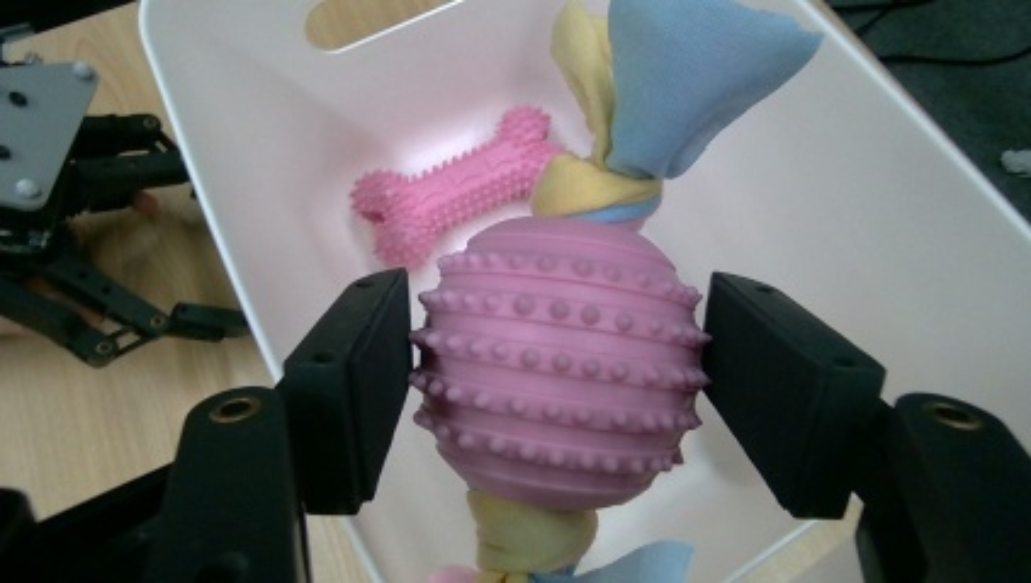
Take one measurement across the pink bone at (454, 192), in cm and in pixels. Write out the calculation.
Actual size ≈ 10.6 cm
Edge pixels: (372, 230), (558, 146)
Size in the image = sqrt((558 - 372)^2 + (230 - 146)^2) = 204 px
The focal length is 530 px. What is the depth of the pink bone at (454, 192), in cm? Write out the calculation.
Distance from the camera = focal length * actual size / size in the image = 530 * 10.6 / 204 = 27.5 cm
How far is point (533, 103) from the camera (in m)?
0.308
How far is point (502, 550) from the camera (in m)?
0.081
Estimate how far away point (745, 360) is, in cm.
8.5
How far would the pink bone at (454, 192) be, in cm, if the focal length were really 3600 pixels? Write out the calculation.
Distance from the camera = focal length * actual size / size in the image = 3600 * 10.6 / 204 = 187.1 cm
